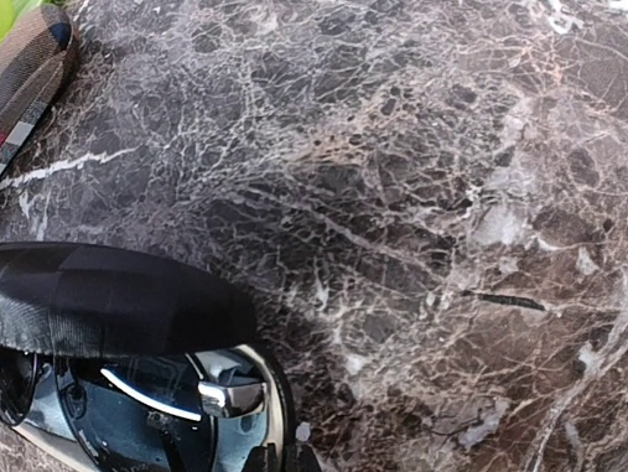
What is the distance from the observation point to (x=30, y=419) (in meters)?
0.120

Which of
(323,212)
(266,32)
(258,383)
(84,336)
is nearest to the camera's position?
(84,336)

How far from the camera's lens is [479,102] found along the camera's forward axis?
0.111 m

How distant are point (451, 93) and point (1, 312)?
0.122m

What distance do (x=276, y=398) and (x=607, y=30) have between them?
14.3cm

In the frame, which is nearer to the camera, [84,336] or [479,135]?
[84,336]

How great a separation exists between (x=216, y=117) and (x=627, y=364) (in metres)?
0.149

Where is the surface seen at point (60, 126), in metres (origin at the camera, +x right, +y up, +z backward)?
(-0.131, 0.058, -0.189)

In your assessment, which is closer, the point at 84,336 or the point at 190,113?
the point at 84,336

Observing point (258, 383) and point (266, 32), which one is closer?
point (258, 383)

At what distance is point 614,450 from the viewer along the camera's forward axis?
0.078 meters

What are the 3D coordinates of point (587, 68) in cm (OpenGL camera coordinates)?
(8.0, 4.8, -10.0)

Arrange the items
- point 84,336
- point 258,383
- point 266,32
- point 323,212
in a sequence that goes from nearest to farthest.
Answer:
point 84,336 → point 258,383 → point 323,212 → point 266,32

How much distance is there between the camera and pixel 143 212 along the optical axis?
150mm

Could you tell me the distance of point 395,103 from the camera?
0.395 feet

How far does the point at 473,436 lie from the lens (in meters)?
0.093

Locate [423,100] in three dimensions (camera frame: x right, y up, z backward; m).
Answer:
(0.032, 0.039, -0.117)

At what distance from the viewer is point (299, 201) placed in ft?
0.412

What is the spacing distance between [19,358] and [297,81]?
13.5cm

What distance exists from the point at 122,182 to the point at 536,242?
148 millimetres

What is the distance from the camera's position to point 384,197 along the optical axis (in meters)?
0.116

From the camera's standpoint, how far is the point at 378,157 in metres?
0.119
